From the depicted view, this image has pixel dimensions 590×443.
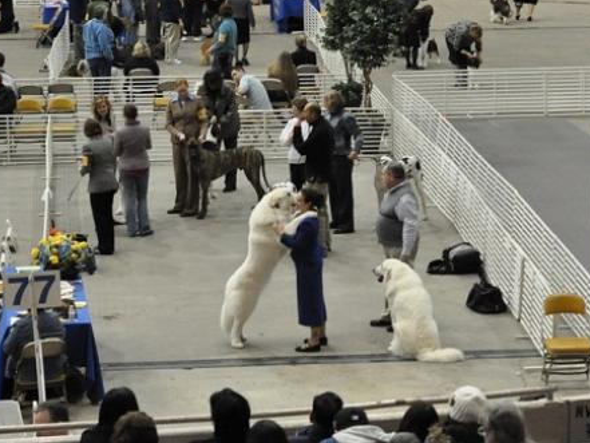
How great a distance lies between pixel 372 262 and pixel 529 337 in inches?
109

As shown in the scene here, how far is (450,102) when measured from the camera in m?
25.9

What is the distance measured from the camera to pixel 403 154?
74.0 ft

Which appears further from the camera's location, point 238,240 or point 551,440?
point 238,240

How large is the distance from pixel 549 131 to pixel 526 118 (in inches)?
39.1

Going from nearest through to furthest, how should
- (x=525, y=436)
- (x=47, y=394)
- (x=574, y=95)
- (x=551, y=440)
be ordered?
(x=525, y=436)
(x=551, y=440)
(x=47, y=394)
(x=574, y=95)

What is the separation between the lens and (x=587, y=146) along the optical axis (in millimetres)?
24029

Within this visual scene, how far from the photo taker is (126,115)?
62.3 ft

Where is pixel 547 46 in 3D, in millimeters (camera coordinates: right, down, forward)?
(4342, -3009, 32227)

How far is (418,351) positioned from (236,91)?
26.3 ft

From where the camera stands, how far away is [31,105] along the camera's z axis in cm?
2375

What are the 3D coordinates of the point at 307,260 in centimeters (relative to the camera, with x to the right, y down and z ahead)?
(10, 32, 1551)

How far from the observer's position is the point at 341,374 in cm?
1534

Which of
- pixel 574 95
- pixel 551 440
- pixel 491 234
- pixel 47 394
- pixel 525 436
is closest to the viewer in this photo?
pixel 525 436

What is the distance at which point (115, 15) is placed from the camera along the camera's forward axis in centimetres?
3239

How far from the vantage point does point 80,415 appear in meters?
14.4

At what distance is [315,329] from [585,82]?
450 inches

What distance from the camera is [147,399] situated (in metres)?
14.7

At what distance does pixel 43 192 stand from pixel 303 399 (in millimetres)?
7796

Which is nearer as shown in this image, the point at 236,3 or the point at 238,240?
the point at 238,240

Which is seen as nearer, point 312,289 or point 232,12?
point 312,289

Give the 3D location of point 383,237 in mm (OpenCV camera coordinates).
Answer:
(778, 141, 16544)

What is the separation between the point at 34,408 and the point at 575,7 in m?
26.1
